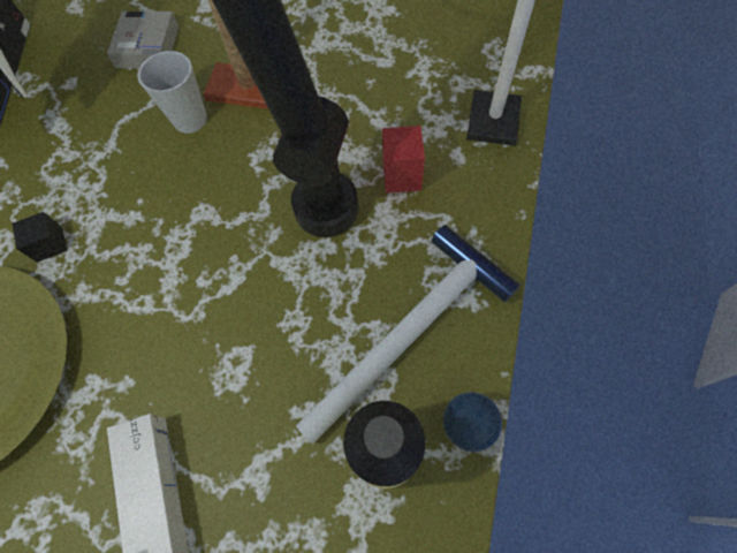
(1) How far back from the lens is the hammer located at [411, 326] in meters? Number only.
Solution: 0.55
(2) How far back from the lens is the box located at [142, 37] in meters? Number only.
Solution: 0.73
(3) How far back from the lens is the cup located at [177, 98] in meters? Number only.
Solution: 0.63
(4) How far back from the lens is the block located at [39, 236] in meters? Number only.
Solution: 0.59
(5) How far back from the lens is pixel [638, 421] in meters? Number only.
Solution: 1.39
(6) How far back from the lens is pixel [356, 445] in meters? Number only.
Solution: 0.41
